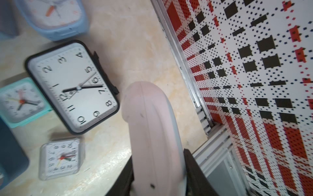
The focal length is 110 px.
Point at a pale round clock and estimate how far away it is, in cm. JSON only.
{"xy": [152, 127], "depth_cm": 6.9}
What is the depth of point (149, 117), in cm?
7.1
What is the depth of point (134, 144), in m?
0.07
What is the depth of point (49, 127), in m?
0.21
